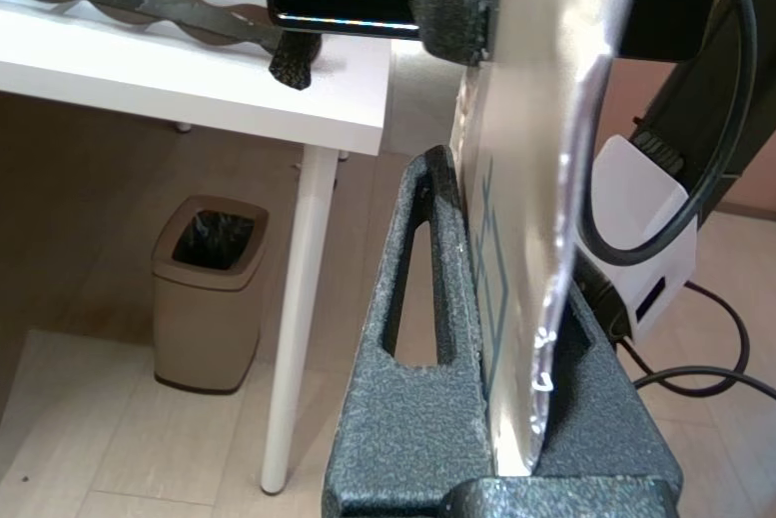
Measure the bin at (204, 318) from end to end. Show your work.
Actual span ≈ 34.7 cm
Edges: (199, 391), (213, 196)
Apparent span = sqrt((213 - 199)^2 + (391 - 196)^2) = 196 px
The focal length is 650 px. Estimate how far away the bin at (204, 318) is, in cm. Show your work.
Distance from the camera = focal length * actual span / apparent span = 650 * 34.7 / 196 = 115.1 cm
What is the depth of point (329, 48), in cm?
73.8
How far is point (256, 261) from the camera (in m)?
1.051
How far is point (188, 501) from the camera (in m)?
0.996
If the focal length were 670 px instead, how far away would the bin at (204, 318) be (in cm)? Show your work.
Distance from the camera = focal length * actual span / apparent span = 670 * 34.7 / 196 = 118.6 cm
